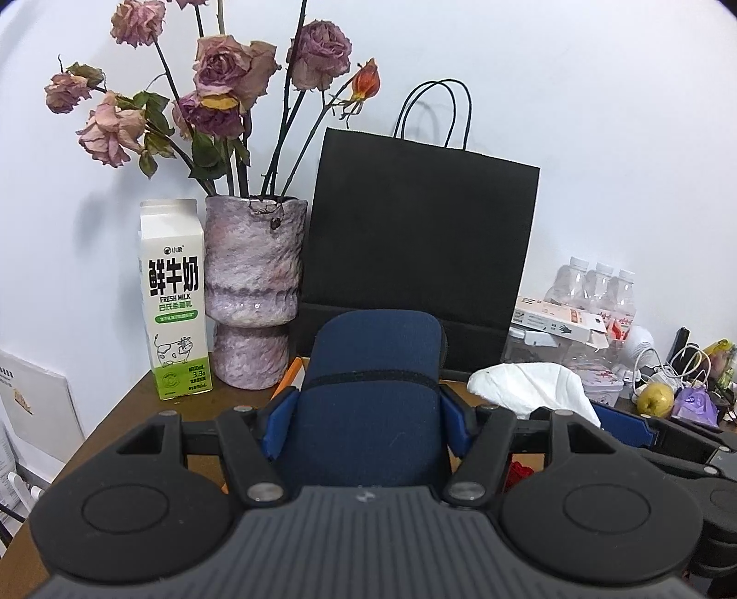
Operator: Please determine whether the point at <420, 43> is closer to the camera than the point at <532, 251>.
A: No B: Yes
Robot: B
Operator: How distant is the point at <112, 317> from the point at <271, 355>?
A: 110.2 cm B: 35.3 cm C: 75.4 cm D: 51.6 cm
Robot: B
Operator: what depth is the point at <391, 279> at
A: 60.1 cm B: 38.2 cm
Robot: B
Operator: Under 100 cm from the camera, the point at <112, 317>?
A: Yes B: No
Robot: A
Operator: Range to the point at <488, 218>?
A: 20.0 cm B: 35.8 cm C: 64.3 cm
Robot: B
Operator: Measure how far the point at <420, 43> and the point at <488, 218> are from each other.
A: 48.1 cm B: 29.2 cm C: 79.0 cm D: 17.8 cm
Robot: B
Operator: Depth to the point at <91, 217>, please.
A: 235.1 cm B: 44.2 cm C: 77.2 cm D: 134.7 cm
Robot: B
